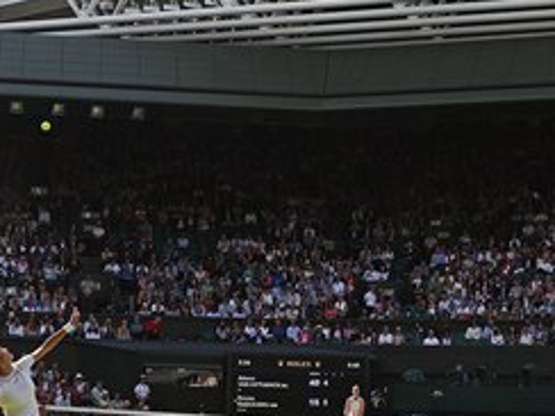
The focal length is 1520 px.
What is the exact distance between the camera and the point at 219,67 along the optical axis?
54.5 meters

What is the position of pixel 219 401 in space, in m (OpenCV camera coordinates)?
(-1.83, 6.13, 48.50)

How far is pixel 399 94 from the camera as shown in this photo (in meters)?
54.9

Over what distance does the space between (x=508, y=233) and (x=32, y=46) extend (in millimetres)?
18922

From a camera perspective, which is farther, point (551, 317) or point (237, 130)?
point (237, 130)

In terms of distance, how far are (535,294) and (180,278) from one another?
43.3ft

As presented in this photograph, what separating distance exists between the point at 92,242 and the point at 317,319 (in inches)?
402

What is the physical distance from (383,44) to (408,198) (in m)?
8.27

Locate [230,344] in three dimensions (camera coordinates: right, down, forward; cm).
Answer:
(-154, 451, 5046)

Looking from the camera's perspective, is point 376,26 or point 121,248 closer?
point 376,26

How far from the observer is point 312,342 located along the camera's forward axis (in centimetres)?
5199

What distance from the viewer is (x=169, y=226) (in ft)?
196

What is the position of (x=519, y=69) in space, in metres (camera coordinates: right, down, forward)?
(8.59, -4.92, 53.38)

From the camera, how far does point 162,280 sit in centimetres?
5618

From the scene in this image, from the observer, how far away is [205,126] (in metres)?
62.2

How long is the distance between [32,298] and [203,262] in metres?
7.73

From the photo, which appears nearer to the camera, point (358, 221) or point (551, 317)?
point (551, 317)

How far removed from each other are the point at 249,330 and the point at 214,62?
9.72m

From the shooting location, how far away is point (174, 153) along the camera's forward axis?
62278 mm

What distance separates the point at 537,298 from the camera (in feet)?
171

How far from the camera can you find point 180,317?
53.5 m
